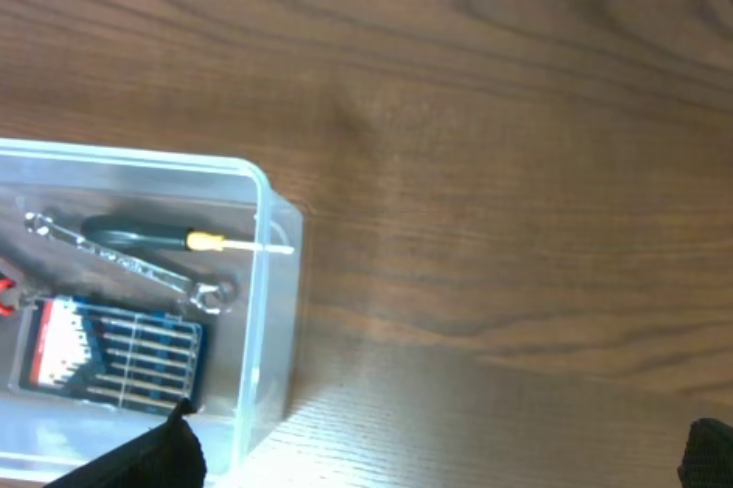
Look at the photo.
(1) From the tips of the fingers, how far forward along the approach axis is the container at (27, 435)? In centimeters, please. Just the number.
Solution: 20.4
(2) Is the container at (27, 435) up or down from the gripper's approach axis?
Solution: down
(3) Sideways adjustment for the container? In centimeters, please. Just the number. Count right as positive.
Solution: -29.6
